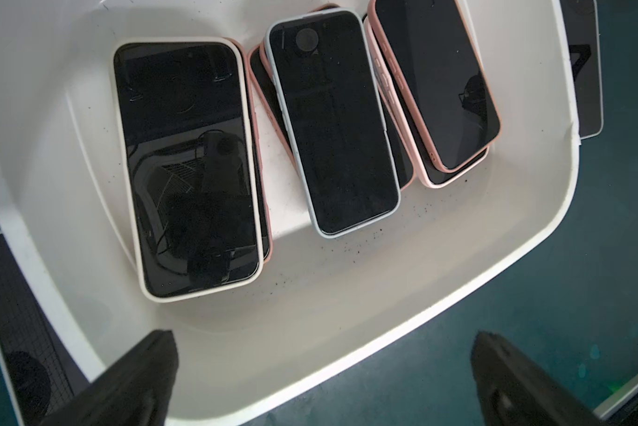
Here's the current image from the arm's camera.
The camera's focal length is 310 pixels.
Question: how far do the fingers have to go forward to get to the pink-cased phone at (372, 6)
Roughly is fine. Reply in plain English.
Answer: Estimated 197 mm.

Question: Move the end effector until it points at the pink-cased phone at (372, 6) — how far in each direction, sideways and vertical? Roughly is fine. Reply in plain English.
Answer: 35 mm to the right and 86 mm up, then it's aligned.

